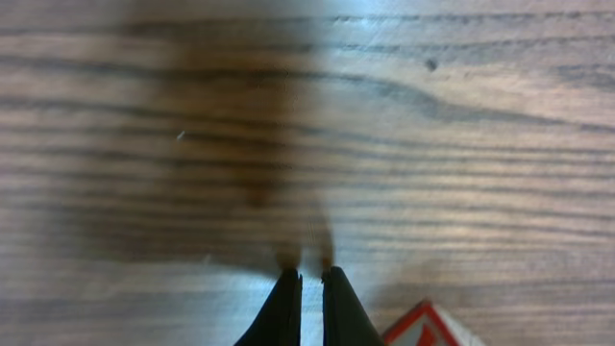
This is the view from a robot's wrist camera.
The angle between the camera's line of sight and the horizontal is 70°.
